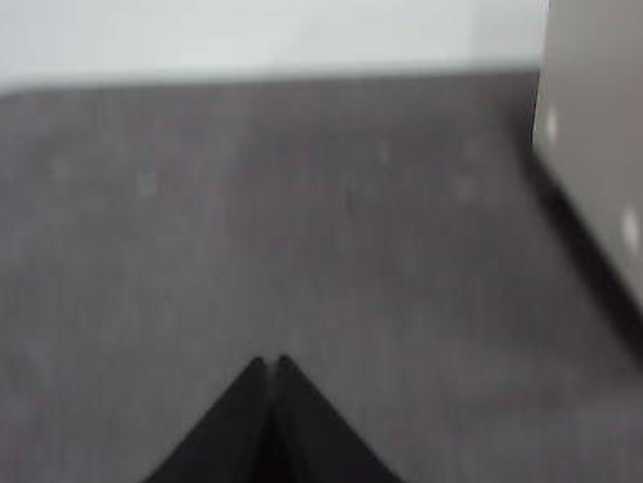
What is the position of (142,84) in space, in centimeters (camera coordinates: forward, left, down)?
(70.5, 17.2, -15.1)

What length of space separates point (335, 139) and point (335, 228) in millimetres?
139

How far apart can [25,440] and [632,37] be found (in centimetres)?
30.5

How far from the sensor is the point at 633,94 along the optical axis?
323 millimetres

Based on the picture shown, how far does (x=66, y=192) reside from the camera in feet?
1.664

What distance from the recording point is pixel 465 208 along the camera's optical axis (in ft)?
1.557

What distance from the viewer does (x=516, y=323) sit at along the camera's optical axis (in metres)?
0.372

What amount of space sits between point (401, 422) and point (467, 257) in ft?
0.445

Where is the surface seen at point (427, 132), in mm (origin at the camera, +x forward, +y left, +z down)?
(580, -82, -84)

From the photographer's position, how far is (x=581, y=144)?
392 millimetres

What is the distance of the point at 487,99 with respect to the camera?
0.636 metres

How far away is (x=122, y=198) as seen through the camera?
498 mm

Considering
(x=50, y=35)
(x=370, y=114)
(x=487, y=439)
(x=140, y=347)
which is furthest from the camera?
(x=50, y=35)

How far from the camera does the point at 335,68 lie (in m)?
0.724

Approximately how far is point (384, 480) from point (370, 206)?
1.306 ft

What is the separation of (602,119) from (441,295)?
0.380 feet

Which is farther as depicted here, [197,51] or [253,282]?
[197,51]

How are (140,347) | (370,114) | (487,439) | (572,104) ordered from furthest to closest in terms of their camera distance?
(370,114), (572,104), (140,347), (487,439)

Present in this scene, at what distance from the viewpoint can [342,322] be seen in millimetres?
375

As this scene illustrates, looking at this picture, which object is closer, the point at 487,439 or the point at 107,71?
the point at 487,439

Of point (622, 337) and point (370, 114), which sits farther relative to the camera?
point (370, 114)

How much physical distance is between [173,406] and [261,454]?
0.761 ft

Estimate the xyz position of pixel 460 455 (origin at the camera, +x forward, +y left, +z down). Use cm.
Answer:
(30.1, -5.4, 8.3)
